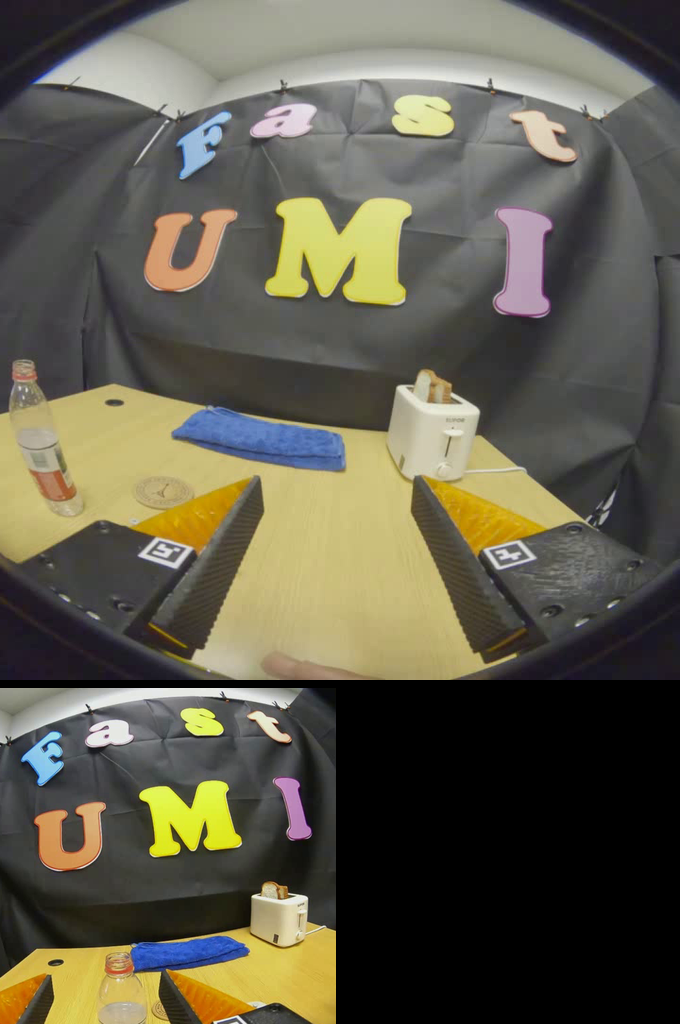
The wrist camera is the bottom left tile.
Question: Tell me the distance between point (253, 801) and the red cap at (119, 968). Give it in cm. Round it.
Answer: Best guess: 81 cm.

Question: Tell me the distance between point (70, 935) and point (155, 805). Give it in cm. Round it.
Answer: Best guess: 61 cm.

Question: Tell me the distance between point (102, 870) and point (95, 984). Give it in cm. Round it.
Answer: Best guess: 42 cm.

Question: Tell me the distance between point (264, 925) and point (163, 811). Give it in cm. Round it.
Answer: Best guess: 54 cm.

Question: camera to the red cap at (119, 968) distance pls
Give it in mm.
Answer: Roughly 165 mm.

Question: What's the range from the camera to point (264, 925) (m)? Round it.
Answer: The depth is 0.63 m.

